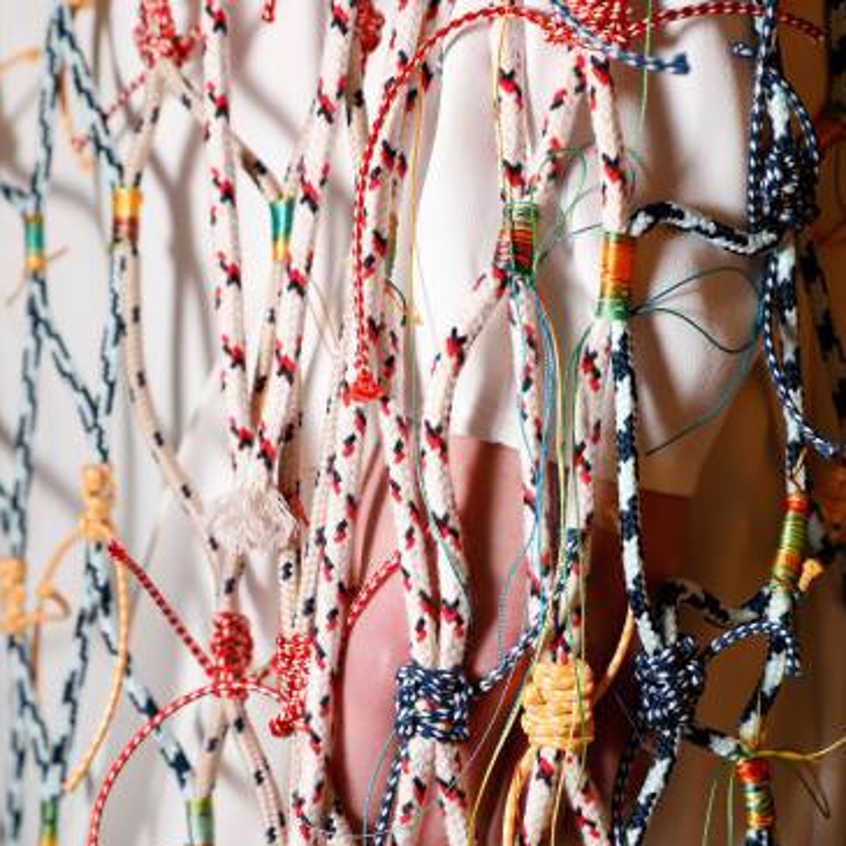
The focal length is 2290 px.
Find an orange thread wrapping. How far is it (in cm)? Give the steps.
Position in the image: (615, 274)
Edges: (613, 318), (620, 232)
Span in the image = √((620 − 613)² + (318 − 232)²) = 86 px
True span ≈ 2.8 cm
Distance = focal length × true span / span in the image = 2290 × 2.8 / 86 = 74.6 cm
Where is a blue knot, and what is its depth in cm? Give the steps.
Position in the image: (671, 684)
Edges: (659, 733), (682, 636)
Span in the image = √((682 − 659)² + (733 − 636)²) = 100 px
True span ≈ 3.3 cm
Distance = focal length × true span / span in the image = 2290 × 3.3 / 100 = 75.6 cm
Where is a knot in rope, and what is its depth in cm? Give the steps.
Position in the image: (784, 156)
Edges: (754, 47), (791, 230)
Span in the image = √((791 − 754)² + (230 − 47)²) = 187 px
True span ≈ 6.1 cm
Distance = focal length × true span / span in the image = 2290 × 6.1 / 187 = 74.7 cm
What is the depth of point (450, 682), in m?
0.759
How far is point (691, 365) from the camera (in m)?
0.766
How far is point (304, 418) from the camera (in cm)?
84.7
